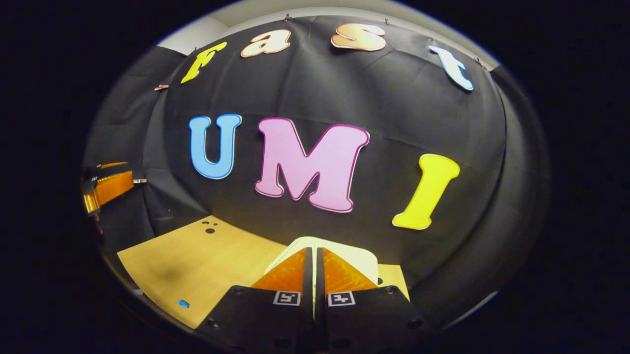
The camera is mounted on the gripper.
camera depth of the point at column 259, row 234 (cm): 73.0
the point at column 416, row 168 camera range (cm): 39.5
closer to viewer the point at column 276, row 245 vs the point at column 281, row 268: point at column 281, row 268
